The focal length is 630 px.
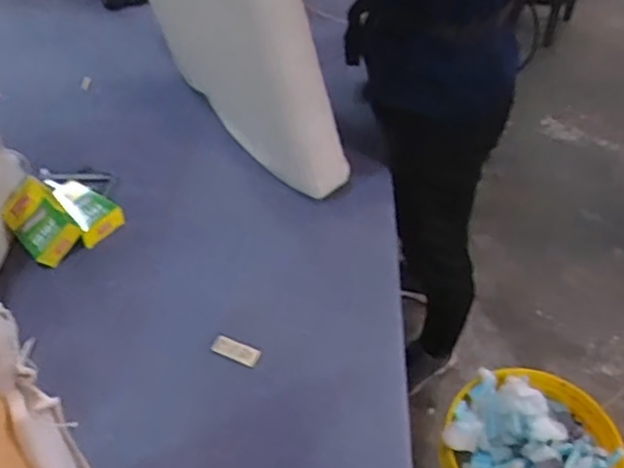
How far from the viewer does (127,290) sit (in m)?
0.908

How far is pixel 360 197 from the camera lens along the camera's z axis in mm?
1025

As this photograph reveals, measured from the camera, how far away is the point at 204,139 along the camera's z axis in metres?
1.157

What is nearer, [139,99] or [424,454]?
[139,99]

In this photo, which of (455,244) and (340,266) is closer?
(340,266)

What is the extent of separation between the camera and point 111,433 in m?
0.724

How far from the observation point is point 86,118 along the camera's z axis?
4.295 feet

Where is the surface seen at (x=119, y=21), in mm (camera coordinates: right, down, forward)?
(-455, -504, 1493)

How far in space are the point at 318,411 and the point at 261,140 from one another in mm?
450

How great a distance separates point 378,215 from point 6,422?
0.709 meters

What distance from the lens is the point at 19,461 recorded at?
41.7 cm

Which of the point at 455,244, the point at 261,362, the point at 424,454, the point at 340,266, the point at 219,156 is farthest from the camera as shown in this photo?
the point at 424,454

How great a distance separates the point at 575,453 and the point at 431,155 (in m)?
0.611

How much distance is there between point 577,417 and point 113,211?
37.21 inches

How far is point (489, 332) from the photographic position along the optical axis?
5.803ft

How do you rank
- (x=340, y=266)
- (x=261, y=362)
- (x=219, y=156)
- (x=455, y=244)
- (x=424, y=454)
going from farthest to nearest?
(x=424, y=454), (x=455, y=244), (x=219, y=156), (x=340, y=266), (x=261, y=362)

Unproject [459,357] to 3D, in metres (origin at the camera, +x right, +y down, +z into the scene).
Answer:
(0.397, 0.332, 1.703)

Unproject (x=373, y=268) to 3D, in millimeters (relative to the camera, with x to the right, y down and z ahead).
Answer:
(94, 52, 966)

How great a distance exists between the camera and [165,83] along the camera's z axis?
4.362 ft

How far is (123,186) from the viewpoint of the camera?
1.046m

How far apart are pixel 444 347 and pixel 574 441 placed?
1.486 ft

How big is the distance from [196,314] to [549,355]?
1221 mm
